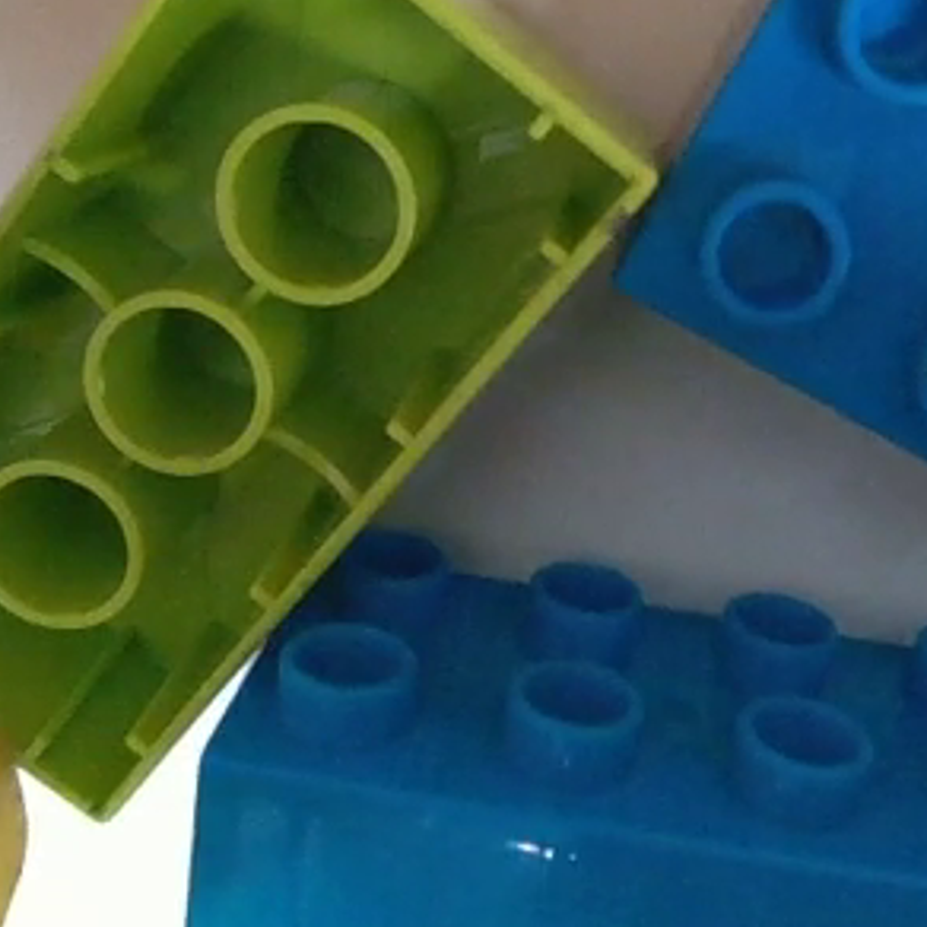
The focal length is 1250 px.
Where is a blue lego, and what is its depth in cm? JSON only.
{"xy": [557, 814], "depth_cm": 8.1}
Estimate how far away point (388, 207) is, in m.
0.094
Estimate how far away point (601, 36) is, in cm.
9.8
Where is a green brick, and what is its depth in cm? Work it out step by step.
Position in the image: (322, 192)
Opposite edges: (7, 204), (396, 483)
Size in pixels = √((396 - 7)² + (483 - 204)²) = 479 px
Actual size ≈ 3.3 cm
Depth = focal length · actual size / size in pixels = 1250 · 3.3 / 479 = 8.6 cm
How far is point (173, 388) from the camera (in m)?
0.094
